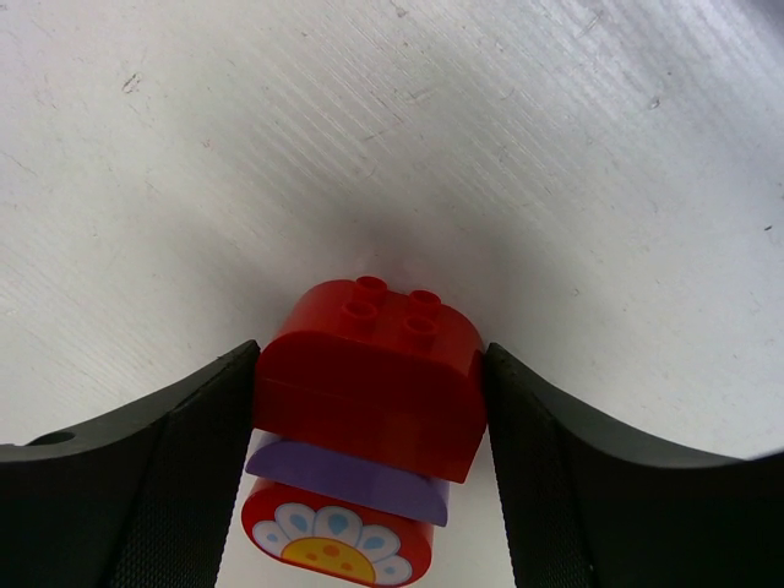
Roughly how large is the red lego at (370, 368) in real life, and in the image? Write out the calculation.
Actual size ~ 5.5 cm
Endpoints: (274, 341), (481, 399)
Size in pixels = sqrt((481 - 274)**2 + (399 - 341)**2) = 215 px
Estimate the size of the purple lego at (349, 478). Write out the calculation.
Actual size ~ 5.8 cm
Endpoints: (254, 453), (446, 504)
Size in pixels = sqrt((446 - 254)**2 + (504 - 453)**2) = 199 px
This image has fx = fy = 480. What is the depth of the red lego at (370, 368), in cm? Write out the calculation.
Distance = focal length * actual size / size in pixels = 480 * 5.5 / 215 = 12.3 cm
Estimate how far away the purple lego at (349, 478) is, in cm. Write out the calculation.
Distance = focal length * actual size / size in pixels = 480 * 5.8 / 199 = 14.0 cm
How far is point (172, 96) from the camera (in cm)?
13.2
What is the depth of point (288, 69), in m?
0.124
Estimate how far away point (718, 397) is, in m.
0.144
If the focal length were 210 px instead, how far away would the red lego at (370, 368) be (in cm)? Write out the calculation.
Distance = focal length * actual size / size in pixels = 210 * 5.5 / 215 = 5.4 cm
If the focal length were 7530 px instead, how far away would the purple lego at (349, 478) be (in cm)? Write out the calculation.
Distance = focal length * actual size / size in pixels = 7530 * 5.8 / 199 = 219.5 cm
